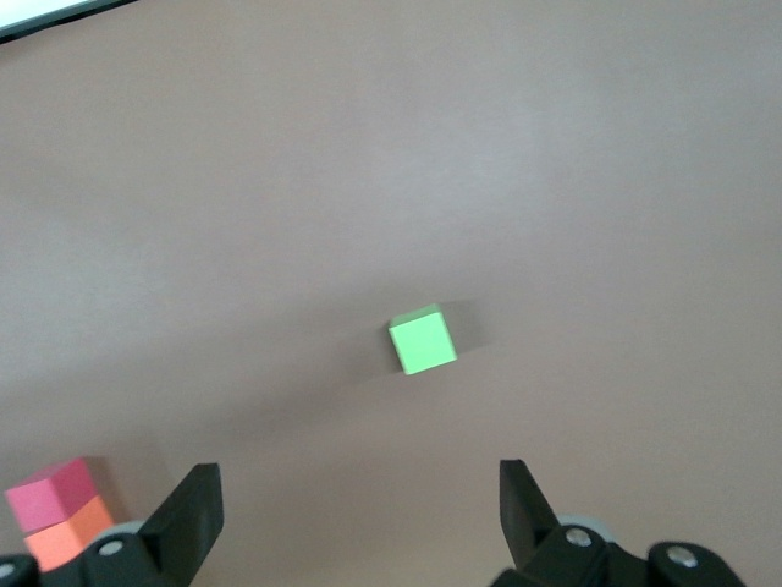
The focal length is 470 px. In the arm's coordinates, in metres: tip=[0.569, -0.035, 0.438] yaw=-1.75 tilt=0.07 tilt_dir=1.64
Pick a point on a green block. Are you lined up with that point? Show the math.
Green block: pixel (424, 341)
Spot straight below the gripper: (405, 296)
Offset right in the image: about 0.023 m
Offset up in the image: about -0.045 m
Image right, in the arm's axes = (cos(yaw), sin(yaw)) = (cos(-1.75), sin(-1.75)) = (-0.178, -0.984)
Image up, in the arm's axes = (-sin(yaw), cos(yaw)) = (0.984, -0.178)
Move = offset right * image right + offset up * image up = 0.023 * (-0.178, -0.984) + (-0.045) * (0.984, -0.178) = (-0.048, -0.015) m
Target = tip + move = (0.569, -0.035) + (-0.048, -0.015) = (0.521, -0.050) m
Length of the move = sqrt((-0.048)^2 + (-0.015)^2) = 0.050 m
Lined up (within 0.02 m)? 0.050 >= 0.02, so no
